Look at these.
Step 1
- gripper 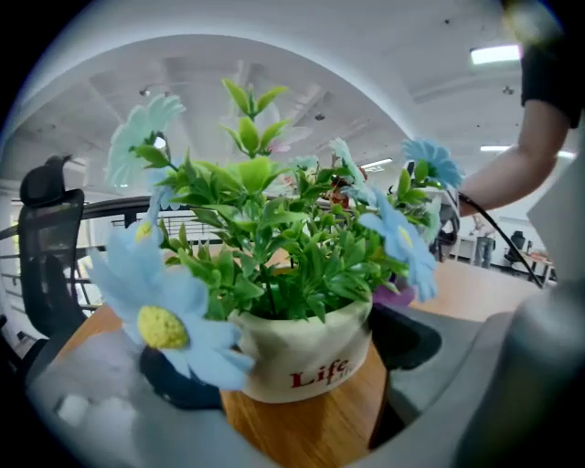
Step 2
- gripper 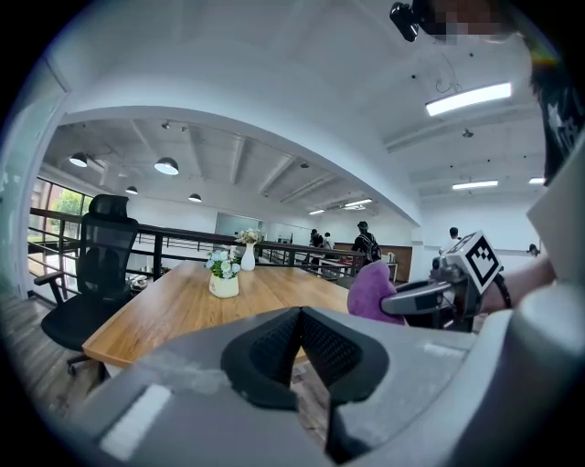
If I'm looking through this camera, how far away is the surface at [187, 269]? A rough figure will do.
2 feet.
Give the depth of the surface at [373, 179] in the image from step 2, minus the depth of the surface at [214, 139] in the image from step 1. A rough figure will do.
-5 feet.
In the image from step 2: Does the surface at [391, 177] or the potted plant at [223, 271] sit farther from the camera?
The surface at [391, 177].
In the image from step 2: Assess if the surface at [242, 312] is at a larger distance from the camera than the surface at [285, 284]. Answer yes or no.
No.
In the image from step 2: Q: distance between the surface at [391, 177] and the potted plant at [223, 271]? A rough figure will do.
12 feet.
